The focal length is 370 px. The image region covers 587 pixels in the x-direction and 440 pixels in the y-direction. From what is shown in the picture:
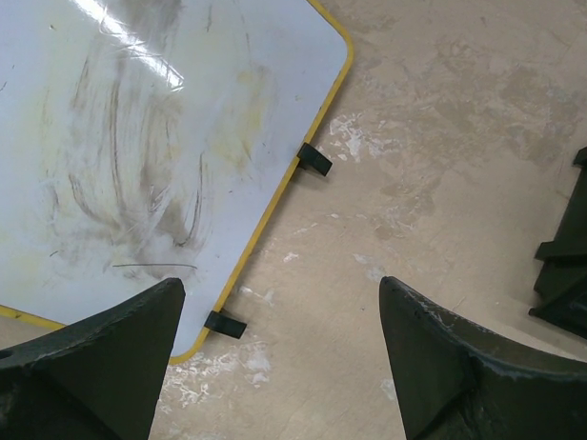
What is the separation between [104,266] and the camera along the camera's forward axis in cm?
24.4

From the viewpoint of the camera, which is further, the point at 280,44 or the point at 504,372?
the point at 280,44

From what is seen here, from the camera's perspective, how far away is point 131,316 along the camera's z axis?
0.10 meters

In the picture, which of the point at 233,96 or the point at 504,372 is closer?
the point at 504,372

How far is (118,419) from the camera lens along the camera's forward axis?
93mm

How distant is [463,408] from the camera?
0.07m

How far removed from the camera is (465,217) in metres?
0.31

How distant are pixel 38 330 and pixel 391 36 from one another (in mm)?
408

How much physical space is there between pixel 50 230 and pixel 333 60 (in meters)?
0.24

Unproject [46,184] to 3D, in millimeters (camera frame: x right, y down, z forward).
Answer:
(-149, -21, 223)

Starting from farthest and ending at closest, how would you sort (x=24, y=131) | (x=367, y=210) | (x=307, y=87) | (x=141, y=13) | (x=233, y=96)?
(x=367, y=210) → (x=307, y=87) → (x=233, y=96) → (x=141, y=13) → (x=24, y=131)

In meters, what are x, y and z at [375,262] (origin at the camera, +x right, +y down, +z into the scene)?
(0.070, 0.036, 0.312)

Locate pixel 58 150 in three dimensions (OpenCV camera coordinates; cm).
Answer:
(-14.2, -4.2, 22.4)

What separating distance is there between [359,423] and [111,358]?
10.30 inches

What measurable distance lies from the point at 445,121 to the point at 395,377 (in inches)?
10.57

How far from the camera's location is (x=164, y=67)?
24.7 centimetres

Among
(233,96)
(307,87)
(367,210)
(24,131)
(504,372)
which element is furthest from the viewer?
(367,210)

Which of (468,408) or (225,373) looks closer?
(468,408)

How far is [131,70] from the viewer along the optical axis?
23.8 cm

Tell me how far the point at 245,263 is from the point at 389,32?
24.9cm

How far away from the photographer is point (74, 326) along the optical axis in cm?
9.3

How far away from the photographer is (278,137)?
29.2cm

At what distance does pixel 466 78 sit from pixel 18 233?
0.37 metres
